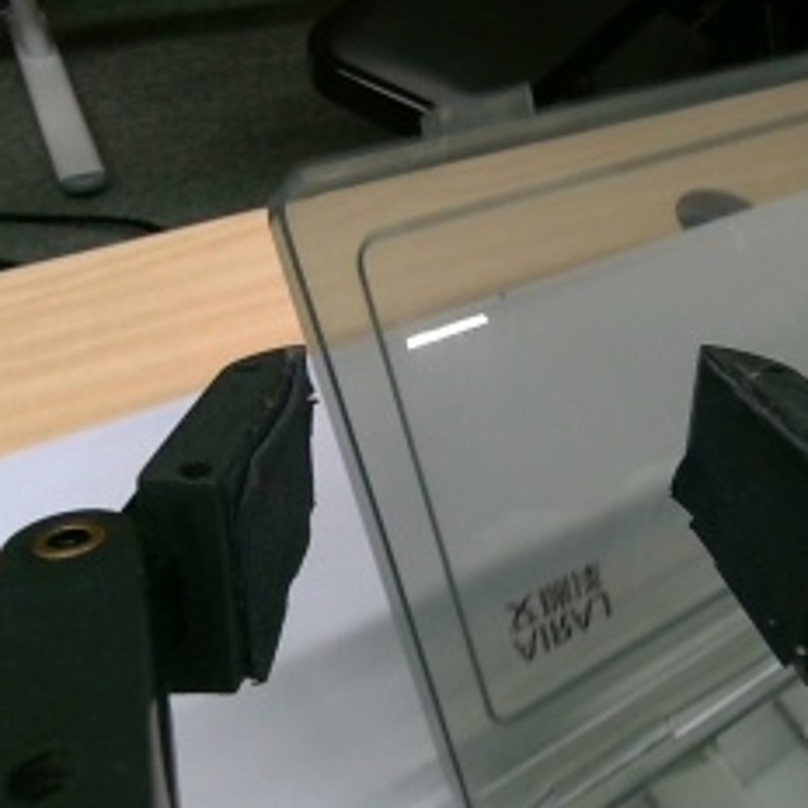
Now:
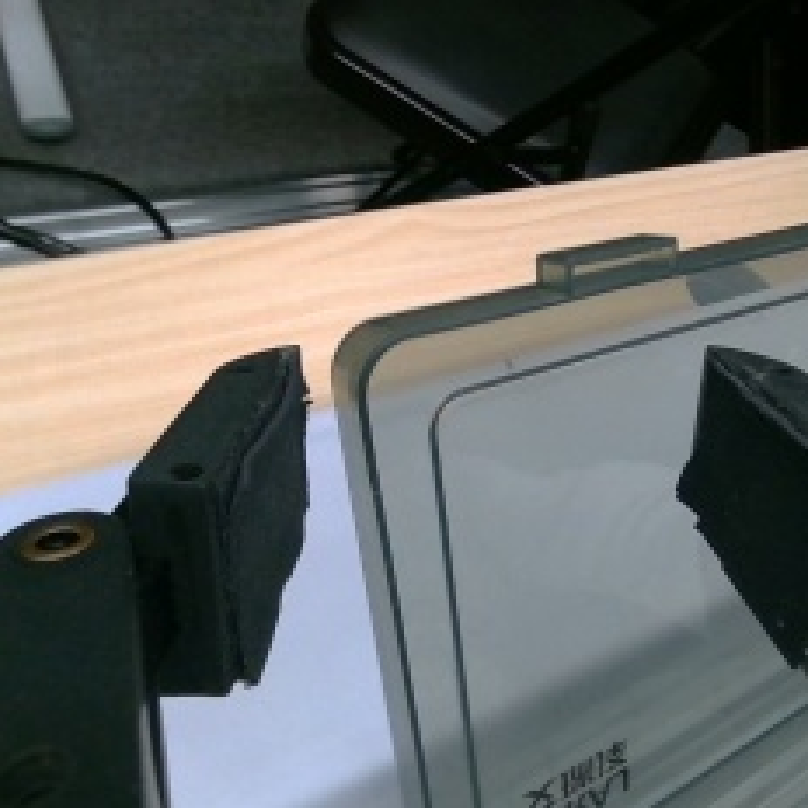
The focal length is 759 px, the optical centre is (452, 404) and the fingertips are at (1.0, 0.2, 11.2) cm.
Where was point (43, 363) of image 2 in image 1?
[82, 338]
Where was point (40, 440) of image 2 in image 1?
[83, 403]
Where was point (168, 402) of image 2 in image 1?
[195, 361]
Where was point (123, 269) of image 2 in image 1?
[141, 255]
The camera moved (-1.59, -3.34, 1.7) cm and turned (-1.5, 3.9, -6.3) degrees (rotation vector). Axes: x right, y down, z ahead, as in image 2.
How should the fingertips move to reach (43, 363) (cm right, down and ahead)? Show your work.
Match in image 1: (82, 338)
Lens distortion: small
With the camera's turn undone = (82, 338) rotated by (1.5, -3.9, 6.3) degrees = (26, 270)
Shift in y = 270 - 363 = -93 px
Pixels from centre = 270 - 404 = -134 px
Depth = (focal length * move down - pixels from centre * move ahead) / shift = (759 * (-3.34) - (-134) * 1.7) / (-93) = (-2535.06 - (-227.8)) / (-93) = -2307.26 / (-93) = 24.8 cm
Right of the camera = (x - centre x) * depth / focal length = (43 - 452) * 24.8 / 759 = -13.4 cm
Down from the camera = (y - centre y) * depth / focal length = (363 - 404) * 24.8 / 759 = -1.3 cm
From the fingertips = (right, down, depth) - fingertips = (-13.4, -1.3, 24.8) - (1.0, 0.2, 11.2) = (-14.4, -1.5, 13.6) cm
Between the fingers? no
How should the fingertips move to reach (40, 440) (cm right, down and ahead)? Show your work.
Match in image 1: (83, 403)
Lens distortion: small
With the camera's turn undone = (83, 403) rotated by (1.5, -3.9, 6.3) degrees = (20, 338)
Shift in y = 338 - 440 = -102 px
Pixels from centre = 338 - 404 = -66 px
Depth = (focal length * move down - pixels from centre * move ahead) / shift = (759 * (-3.34) - (-66) * 1.7) / (-102) = (-2535.06 - (-112.2)) / (-102) = -2422.86 / (-102) = 23.8 cm
Right of the camera ~ -13.1 cm
Down from the camera ~ 1.1 cm
From the fingertips = (right, down, depth) - fingertips = (-13.1, 1.1, 23.8) - (1.0, 0.2, 11.2) = (-14.1, 0.9, 12.6) cm
Between the fingers? no
